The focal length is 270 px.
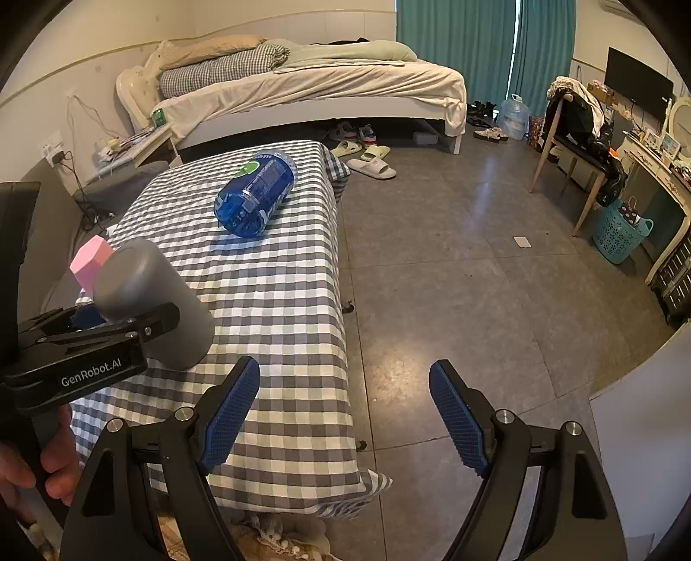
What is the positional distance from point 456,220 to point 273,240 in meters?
1.05

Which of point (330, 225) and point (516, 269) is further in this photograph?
point (516, 269)

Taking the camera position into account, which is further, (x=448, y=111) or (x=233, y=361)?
(x=448, y=111)

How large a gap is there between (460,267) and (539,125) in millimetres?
2251

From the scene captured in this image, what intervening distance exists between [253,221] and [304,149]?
26.3cm

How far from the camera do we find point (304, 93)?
1223mm

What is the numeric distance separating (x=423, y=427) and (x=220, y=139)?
210.2 centimetres

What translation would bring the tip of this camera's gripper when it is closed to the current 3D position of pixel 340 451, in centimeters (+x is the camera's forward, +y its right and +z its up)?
(3.5, -0.4, -7.8)

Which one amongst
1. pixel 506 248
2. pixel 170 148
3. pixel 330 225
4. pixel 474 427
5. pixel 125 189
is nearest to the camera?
pixel 474 427

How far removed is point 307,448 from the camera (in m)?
0.17

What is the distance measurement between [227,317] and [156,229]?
24.4 centimetres

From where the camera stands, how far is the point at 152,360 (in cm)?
20.6

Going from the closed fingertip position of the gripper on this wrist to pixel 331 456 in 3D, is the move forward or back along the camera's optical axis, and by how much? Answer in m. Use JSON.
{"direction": "forward", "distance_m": 0.032}

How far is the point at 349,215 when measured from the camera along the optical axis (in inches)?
45.33

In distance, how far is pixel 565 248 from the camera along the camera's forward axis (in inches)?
39.88

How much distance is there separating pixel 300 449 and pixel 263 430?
0.03 metres

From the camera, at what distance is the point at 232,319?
0.765 feet

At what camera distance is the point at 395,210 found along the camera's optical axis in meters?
1.17

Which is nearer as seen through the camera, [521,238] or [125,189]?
[125,189]

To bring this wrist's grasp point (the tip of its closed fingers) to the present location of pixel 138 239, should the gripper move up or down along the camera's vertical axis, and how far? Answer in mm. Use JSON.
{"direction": "up", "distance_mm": 74}

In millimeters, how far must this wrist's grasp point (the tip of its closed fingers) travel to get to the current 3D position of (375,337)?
678

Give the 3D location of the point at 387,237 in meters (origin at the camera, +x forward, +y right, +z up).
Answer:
(1.055, 0.173, 0.213)

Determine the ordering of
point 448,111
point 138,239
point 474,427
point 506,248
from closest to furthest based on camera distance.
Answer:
point 474,427, point 138,239, point 506,248, point 448,111

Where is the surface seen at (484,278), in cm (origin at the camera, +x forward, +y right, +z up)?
(90.8, 52.6, 4.2)

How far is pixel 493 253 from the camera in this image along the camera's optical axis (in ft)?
3.25

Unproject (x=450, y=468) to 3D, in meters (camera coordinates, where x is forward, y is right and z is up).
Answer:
(0.543, 0.276, -0.467)

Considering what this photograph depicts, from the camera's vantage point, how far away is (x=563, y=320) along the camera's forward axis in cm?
77.2
